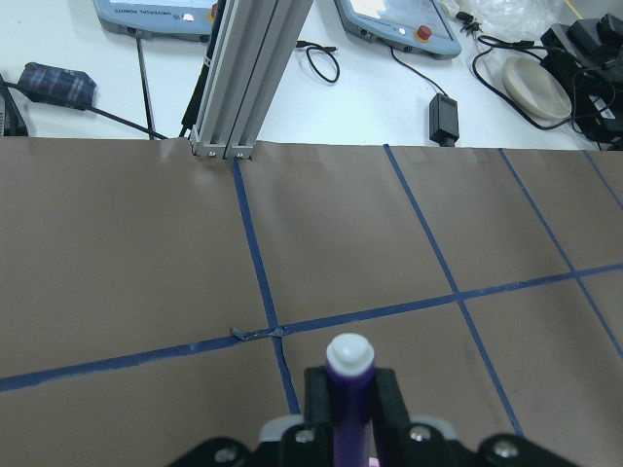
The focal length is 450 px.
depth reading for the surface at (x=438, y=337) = 20.1 inches.
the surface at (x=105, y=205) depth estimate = 17.2 inches.
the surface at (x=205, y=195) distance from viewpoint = 19.2 inches.
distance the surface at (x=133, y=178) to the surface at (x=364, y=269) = 10.6 inches.
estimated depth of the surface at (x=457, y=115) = 33.5 inches.
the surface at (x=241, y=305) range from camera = 17.3 inches.
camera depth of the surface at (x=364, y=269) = 20.4 inches.
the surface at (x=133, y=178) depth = 18.3 inches.
